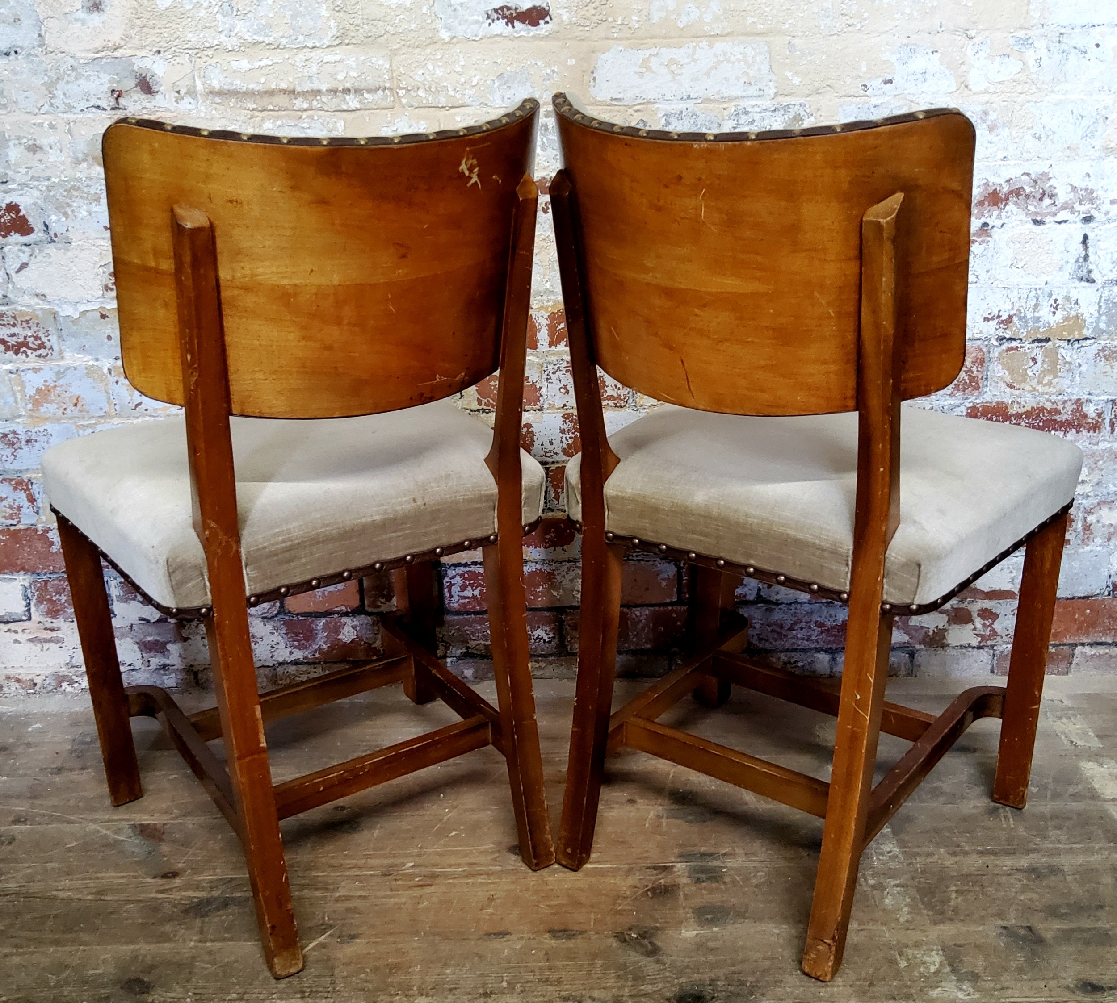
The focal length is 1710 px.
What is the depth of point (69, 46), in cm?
199.2
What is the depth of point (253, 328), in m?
1.551
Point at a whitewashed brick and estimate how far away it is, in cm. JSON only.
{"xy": [300, 81], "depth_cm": 201.3}
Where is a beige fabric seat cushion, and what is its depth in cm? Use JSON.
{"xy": [816, 491], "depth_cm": 164.7}
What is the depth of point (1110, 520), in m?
2.243
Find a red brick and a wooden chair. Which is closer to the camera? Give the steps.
Red brick: pixel (1046, 415), depth ≈ 217.9 cm
Wooden chair: pixel (772, 482), depth ≈ 167.2 cm
Comparison: 167.2 < 217.9
Closer to the camera: wooden chair
